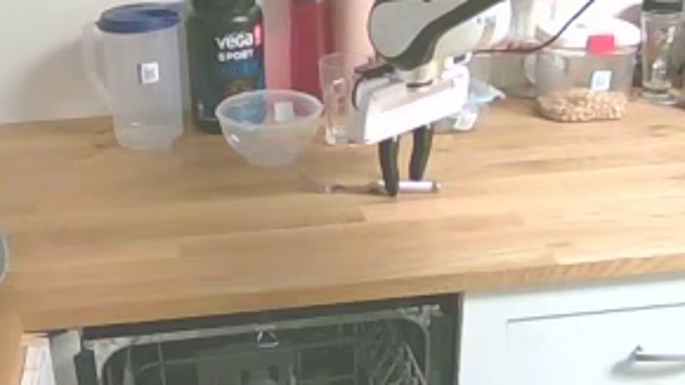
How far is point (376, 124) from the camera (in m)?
1.208
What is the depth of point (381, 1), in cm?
107.1
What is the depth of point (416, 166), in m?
1.311
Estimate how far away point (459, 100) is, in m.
1.294
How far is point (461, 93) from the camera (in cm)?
129.1
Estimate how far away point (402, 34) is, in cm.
104.9
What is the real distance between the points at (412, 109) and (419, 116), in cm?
2.0
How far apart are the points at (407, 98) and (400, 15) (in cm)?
20.5
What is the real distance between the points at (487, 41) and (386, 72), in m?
0.144
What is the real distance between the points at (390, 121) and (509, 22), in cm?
20.0
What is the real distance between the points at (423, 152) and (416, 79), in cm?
13.8
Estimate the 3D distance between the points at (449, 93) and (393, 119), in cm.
10.8
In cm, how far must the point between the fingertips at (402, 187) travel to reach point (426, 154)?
5.6
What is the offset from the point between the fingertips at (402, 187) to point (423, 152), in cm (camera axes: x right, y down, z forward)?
2.6, -4.9, -1.6
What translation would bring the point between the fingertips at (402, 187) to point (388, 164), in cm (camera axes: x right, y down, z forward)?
-2.8, -3.3, -4.4
